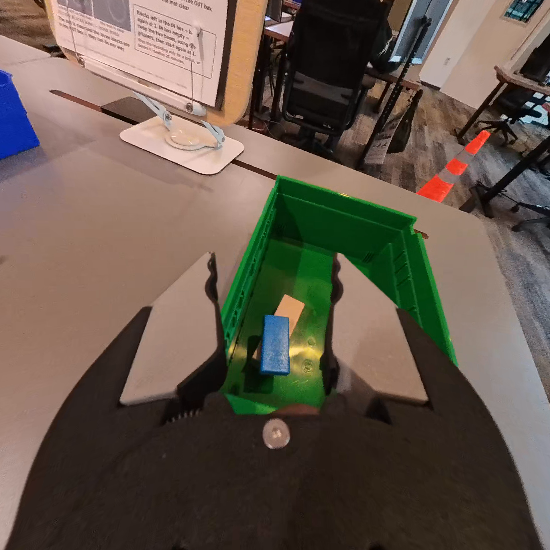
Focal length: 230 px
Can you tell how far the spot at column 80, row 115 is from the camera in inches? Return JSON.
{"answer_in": 19.6}
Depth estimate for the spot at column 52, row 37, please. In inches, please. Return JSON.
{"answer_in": 101.2}
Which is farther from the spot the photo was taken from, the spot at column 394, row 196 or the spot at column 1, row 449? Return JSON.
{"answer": "spot at column 394, row 196"}
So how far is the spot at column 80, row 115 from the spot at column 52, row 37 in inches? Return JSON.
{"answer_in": 146.6}
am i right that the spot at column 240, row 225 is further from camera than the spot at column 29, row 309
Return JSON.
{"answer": true}
